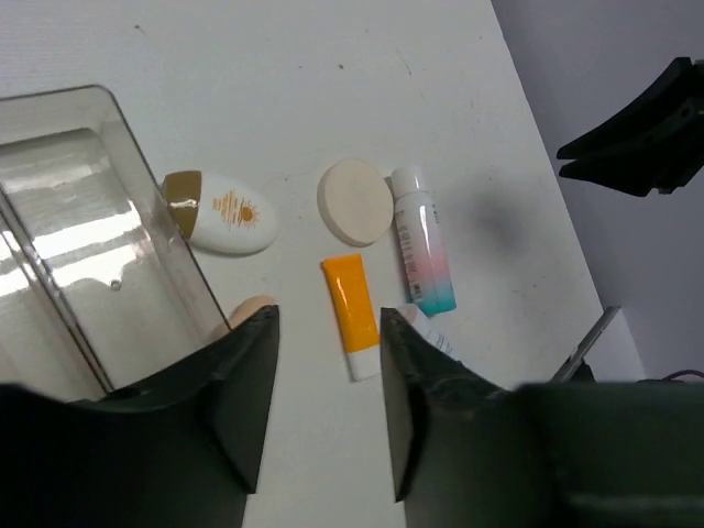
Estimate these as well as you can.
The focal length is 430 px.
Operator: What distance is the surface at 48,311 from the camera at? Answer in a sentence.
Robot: Seen from the camera, the surface at 48,311 lies at a depth of 275 millimeters.
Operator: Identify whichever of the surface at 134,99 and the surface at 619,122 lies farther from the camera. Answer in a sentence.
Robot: Ranking the surface at 134,99 and the surface at 619,122 by depth, the farther comes out as the surface at 619,122.
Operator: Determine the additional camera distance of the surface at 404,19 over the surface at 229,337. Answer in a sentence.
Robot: Relative to the camera, the surface at 404,19 is deeper than the surface at 229,337 by 442 millimeters.
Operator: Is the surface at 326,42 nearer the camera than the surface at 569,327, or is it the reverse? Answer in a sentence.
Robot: Of the surface at 326,42 and the surface at 569,327, the shallower in depth is the surface at 326,42.
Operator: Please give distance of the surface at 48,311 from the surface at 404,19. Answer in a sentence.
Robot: The direct distance between the surface at 48,311 and the surface at 404,19 works out to 517 millimeters.
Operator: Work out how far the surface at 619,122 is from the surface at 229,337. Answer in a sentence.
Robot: Between the surface at 619,122 and the surface at 229,337, the distance is 432 millimeters.
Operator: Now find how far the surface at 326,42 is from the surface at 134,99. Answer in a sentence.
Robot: A string stretched from the surface at 134,99 to the surface at 326,42 would measure 224 millimeters.
